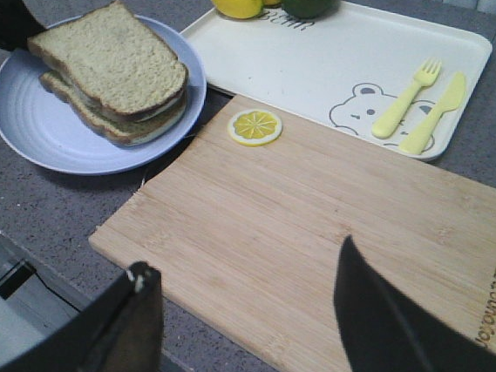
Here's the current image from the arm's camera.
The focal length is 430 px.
Operator: Pulling the plate at column 41, row 127 to centre it in the picture: is the leading edge its left or right side?
Robot: Right
Operator: If pixels are streamed from the bottom row upward, does the bread at column 126, row 73 arrive after the yellow cutlery at column 415, row 142?
Robot: Yes
Operator: If the camera wanted to lean toward the bread at column 126, row 73, which way would it lean, left or right?
Robot: Left
Operator: Suppose someone rolled the bread at column 126, row 73 directly at the yellow cutlery at column 415, row 142. Would it head toward the left or right of the photo?
Robot: Right
